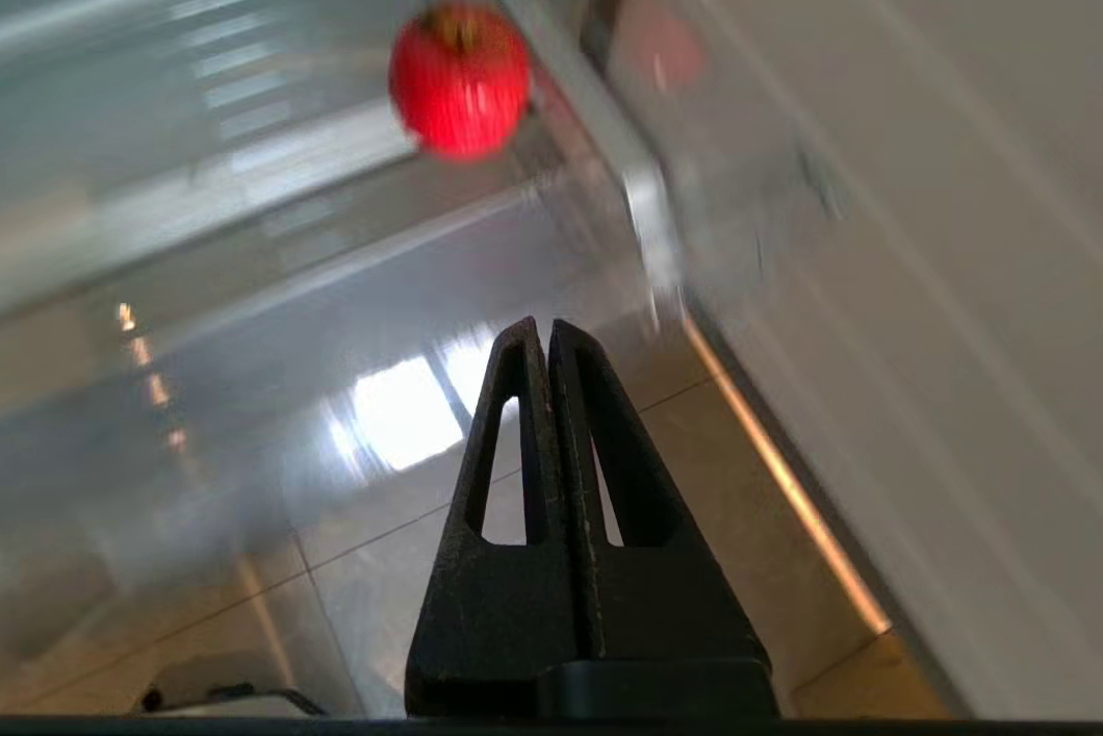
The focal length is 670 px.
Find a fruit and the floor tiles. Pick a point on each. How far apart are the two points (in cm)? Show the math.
Fruit: pixel (460, 79), depth ≈ 34.6 cm
Floor tiles: pixel (382, 590), depth ≈ 110.7 cm
Difference across the image ≈ 54.4 cm
Depth difference = 110.7 - 34.6 = 76.1 cm
Total distance = √(difference across the image² + depth difference²) = √(54.4² + 76.1²) = 93.5 cm
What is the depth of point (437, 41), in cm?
34.7
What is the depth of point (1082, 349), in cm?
20.0
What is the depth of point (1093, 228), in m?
0.181
